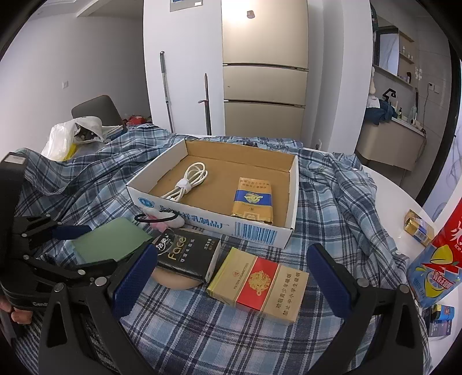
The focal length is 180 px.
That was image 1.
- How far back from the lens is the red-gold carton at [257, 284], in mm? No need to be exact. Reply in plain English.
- I'd say 150 millimetres.
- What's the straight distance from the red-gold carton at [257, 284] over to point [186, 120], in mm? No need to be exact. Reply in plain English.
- ~1815 millimetres
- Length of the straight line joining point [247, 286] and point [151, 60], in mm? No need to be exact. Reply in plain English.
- About 1996 millimetres apart.
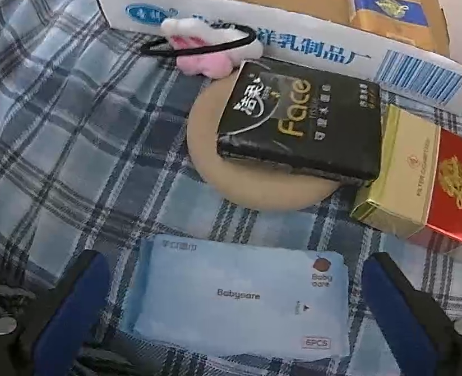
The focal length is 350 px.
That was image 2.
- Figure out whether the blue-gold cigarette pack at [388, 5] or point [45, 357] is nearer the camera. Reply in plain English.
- Pretty sure it's point [45, 357].
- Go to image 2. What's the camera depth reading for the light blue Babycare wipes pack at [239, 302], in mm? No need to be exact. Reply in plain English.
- Roughly 143 millimetres.
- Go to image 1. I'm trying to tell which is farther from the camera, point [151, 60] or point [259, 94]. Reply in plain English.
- My answer is point [151, 60].
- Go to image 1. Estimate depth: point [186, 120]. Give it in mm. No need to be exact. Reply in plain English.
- Estimated at 1690 millimetres.
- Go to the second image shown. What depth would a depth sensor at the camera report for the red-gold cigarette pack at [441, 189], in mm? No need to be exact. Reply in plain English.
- Approximately 135 millimetres.
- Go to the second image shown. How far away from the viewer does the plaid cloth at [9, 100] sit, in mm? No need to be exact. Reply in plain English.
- Around 188 millimetres.
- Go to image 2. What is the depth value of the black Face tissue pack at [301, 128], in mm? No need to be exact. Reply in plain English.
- That's 128 millimetres.
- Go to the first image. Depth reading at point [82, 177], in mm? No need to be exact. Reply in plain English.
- About 287 millimetres from the camera.
